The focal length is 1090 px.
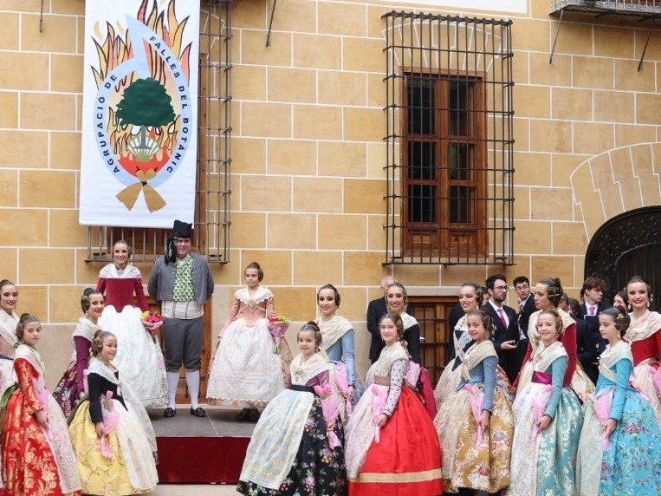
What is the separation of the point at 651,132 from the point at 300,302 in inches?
185

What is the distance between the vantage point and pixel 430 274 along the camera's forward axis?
1195 cm

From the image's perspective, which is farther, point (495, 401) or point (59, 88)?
point (59, 88)

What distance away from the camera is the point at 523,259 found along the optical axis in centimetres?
1233

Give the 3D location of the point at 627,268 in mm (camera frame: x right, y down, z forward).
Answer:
(3368, 237, 13053)

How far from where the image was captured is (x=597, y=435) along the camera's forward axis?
23.2 ft

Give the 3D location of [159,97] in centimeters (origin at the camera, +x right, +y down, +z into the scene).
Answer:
(-170, -150, 1078)

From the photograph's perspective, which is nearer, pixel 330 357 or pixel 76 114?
pixel 330 357

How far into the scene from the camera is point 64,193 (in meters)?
10.5

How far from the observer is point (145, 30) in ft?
35.2

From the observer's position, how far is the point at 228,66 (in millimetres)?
11200

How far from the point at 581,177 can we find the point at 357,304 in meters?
3.05

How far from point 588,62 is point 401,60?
90.5 inches

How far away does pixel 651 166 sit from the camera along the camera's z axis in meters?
13.0

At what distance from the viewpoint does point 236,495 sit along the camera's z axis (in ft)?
25.6

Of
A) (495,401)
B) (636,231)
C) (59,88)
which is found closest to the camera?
(495,401)

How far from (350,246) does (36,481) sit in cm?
559

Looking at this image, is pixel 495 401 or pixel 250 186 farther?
pixel 250 186

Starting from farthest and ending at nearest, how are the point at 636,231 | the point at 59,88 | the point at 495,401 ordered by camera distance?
the point at 636,231 → the point at 59,88 → the point at 495,401

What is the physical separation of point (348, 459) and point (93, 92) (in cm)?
503

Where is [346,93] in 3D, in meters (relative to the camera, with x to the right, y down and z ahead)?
(0.15, -1.64, 11.74)

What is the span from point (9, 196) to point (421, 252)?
441 cm

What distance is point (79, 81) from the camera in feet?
35.0
